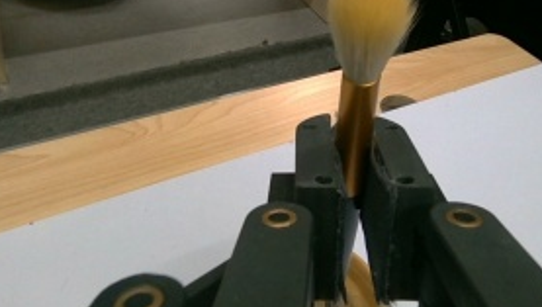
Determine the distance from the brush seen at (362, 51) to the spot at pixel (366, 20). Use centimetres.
Just about 0.6 centimetres.
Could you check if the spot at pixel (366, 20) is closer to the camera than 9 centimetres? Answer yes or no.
yes
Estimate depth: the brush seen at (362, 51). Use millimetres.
That's 75 millimetres.
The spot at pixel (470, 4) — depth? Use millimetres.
Roughly 1356 millimetres.
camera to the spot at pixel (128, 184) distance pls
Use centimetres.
It's roughly 35.0 centimetres from the lens.
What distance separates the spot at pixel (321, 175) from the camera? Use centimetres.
It's 8.2 centimetres away.
